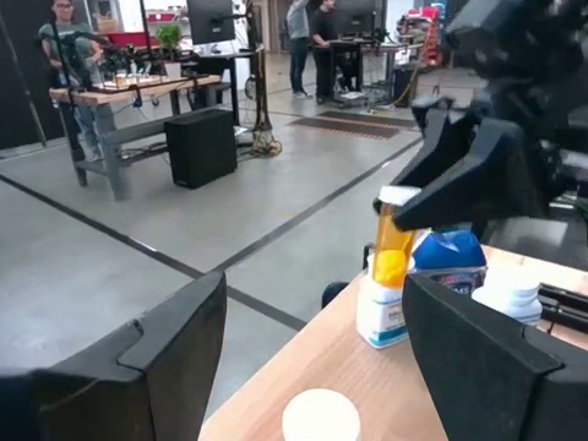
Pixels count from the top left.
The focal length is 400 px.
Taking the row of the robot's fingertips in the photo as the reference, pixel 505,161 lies above it.
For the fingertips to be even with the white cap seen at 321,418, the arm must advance 8.4 centimetres.
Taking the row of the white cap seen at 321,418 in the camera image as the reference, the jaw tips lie above it.
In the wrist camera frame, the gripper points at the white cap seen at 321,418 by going down.
